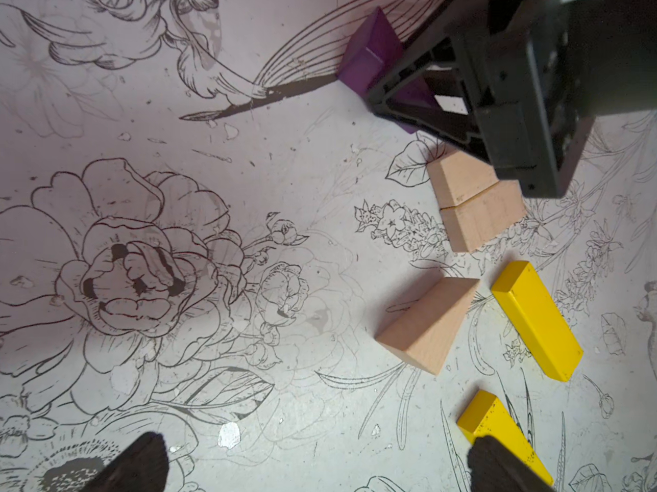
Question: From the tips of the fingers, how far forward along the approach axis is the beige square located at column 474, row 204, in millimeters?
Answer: I'd say 151 millimeters.

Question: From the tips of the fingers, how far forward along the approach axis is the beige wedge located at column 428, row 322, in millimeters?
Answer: I'd say 95 millimeters.

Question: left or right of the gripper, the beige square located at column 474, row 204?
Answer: From what I can see, right.

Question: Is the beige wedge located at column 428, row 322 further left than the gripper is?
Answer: No

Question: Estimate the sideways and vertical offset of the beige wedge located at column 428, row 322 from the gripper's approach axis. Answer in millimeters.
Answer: It's 60 millimeters to the right and 29 millimeters down in the gripper's frame.

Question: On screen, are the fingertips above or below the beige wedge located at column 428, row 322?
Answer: The fingertips appear below the beige wedge located at column 428, row 322 in the picture.

